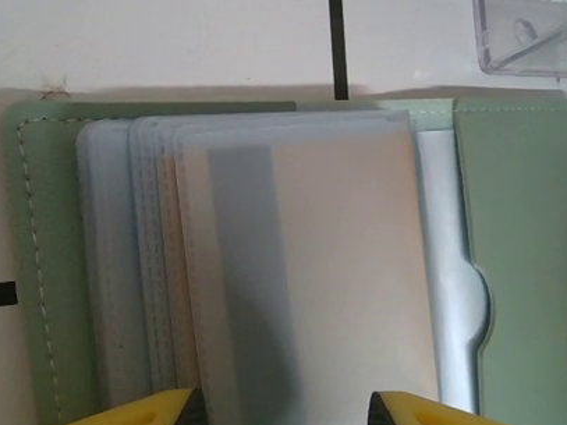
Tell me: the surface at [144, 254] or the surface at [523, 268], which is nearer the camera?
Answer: surface at [144, 254]
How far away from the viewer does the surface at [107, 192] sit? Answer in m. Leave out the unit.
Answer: 0.092
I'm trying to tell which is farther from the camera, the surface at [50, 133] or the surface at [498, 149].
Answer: surface at [498, 149]
